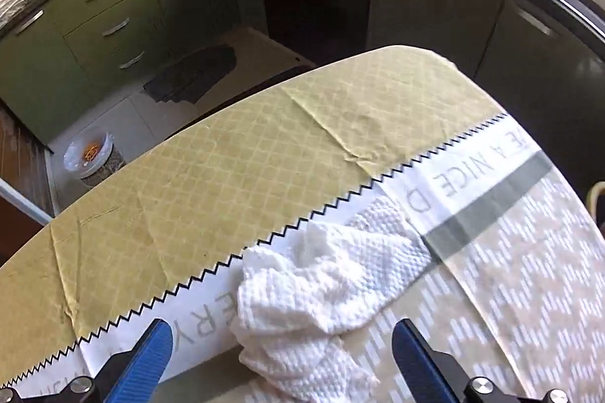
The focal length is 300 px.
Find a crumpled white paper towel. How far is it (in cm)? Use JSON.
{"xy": [323, 294], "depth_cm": 15.3}
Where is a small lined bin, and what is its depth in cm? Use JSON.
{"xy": [92, 157], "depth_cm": 103.8}
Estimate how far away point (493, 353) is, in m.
0.155
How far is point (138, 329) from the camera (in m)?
0.182
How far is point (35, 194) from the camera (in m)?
0.954
